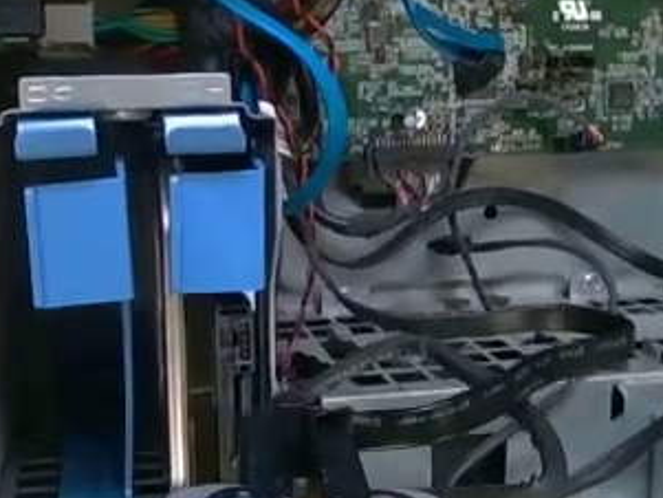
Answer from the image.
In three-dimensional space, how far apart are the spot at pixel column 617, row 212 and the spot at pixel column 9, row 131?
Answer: 27.9 centimetres
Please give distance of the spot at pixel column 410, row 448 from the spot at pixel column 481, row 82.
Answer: 14.7 centimetres
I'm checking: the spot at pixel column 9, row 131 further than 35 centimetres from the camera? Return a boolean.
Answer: false
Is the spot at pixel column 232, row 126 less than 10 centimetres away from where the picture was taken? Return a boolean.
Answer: false
